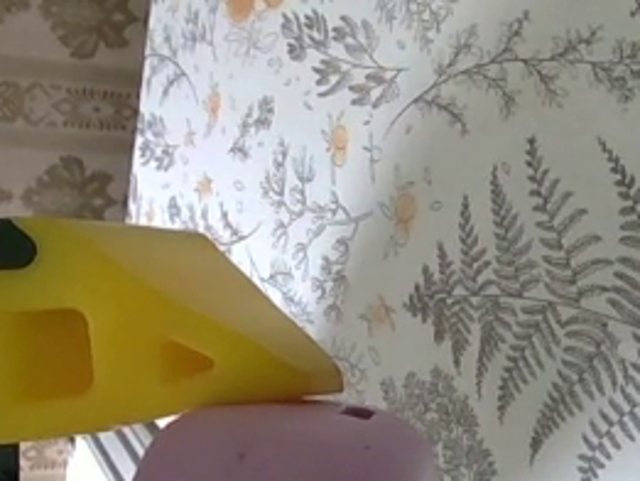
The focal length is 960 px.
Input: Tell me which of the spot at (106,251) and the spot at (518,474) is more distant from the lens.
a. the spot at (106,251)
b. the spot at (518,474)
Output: b. the spot at (518,474)
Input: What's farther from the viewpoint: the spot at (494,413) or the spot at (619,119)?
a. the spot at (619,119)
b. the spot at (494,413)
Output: b. the spot at (494,413)
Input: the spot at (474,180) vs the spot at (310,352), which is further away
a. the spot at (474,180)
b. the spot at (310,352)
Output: a. the spot at (474,180)
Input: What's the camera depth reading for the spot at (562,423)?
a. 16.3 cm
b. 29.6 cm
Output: b. 29.6 cm
